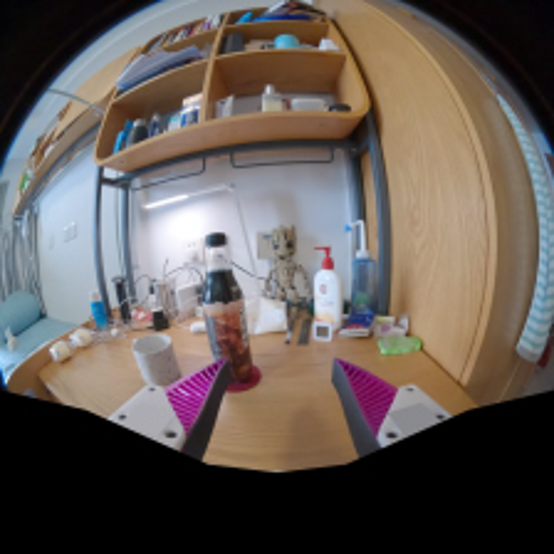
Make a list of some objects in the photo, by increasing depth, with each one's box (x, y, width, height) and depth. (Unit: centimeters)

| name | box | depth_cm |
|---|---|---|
| white speckled mug | [131, 334, 50, 52] | 29.4 |
| cola bottle | [203, 232, 49, 151] | 29.7 |
| red coaster | [225, 366, 37, 27] | 34.7 |
| green plastic packet | [378, 336, 45, 18] | 37.6 |
| small white digital clock | [312, 322, 22, 19] | 46.3 |
| blue bottle | [89, 292, 20, 37] | 47.0 |
| white pump bottle | [314, 247, 30, 84] | 49.0 |
| white tissue pack | [245, 297, 42, 37] | 52.1 |
| blue bottle | [346, 220, 32, 94] | 54.3 |
| groot figurine | [265, 225, 47, 77] | 58.3 |

